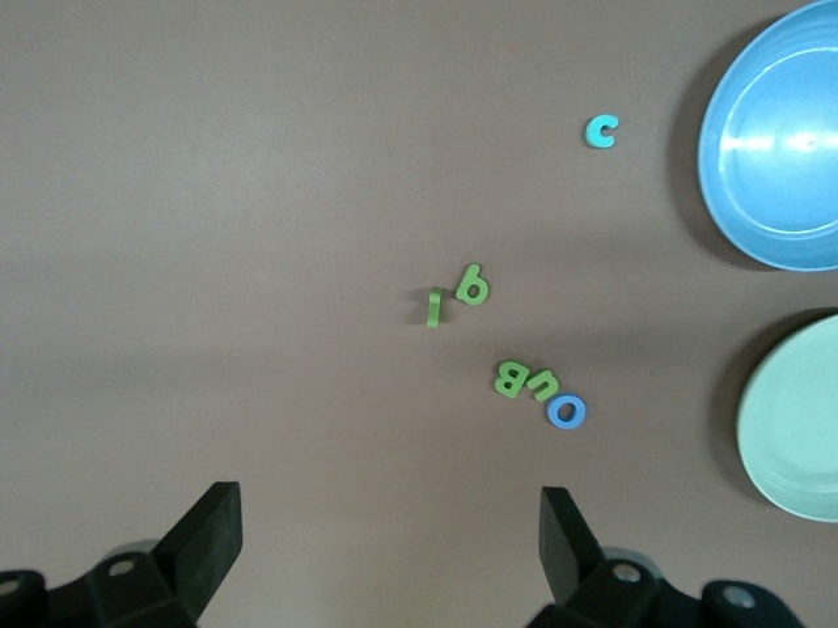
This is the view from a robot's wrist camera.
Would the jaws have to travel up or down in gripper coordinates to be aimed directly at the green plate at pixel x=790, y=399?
You'd move down.
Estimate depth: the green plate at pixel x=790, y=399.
0.453 m.
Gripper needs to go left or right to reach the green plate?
Right, no doubt.
